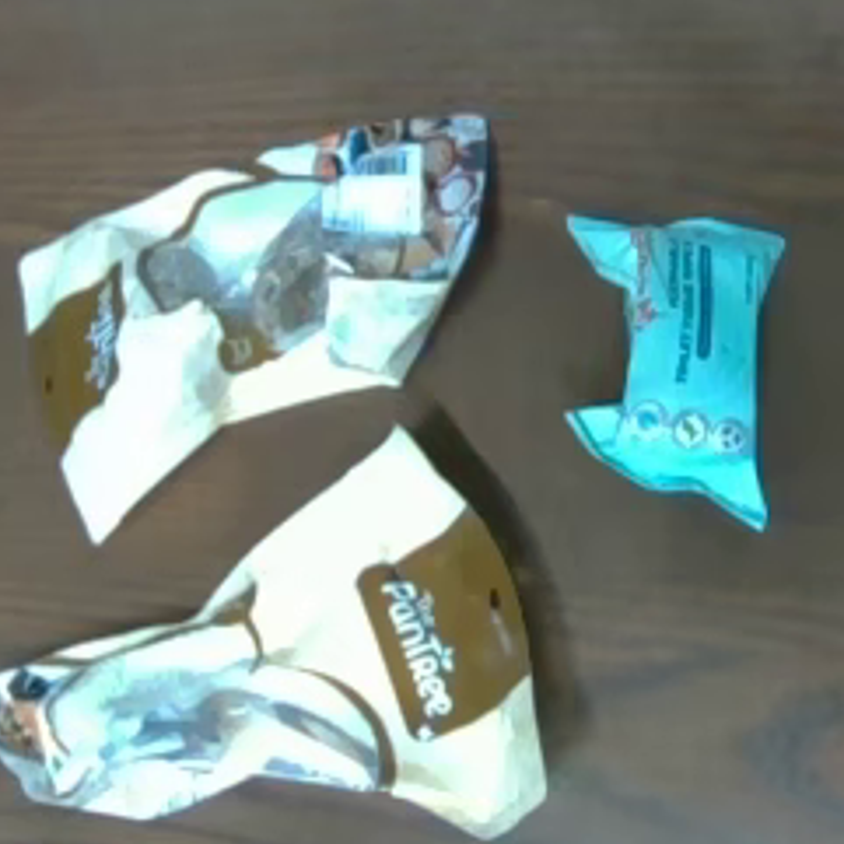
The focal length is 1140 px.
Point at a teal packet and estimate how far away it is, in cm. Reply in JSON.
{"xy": [677, 436], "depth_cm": 40.4}
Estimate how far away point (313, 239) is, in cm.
45.2
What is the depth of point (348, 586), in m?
0.431
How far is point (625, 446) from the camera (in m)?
0.406
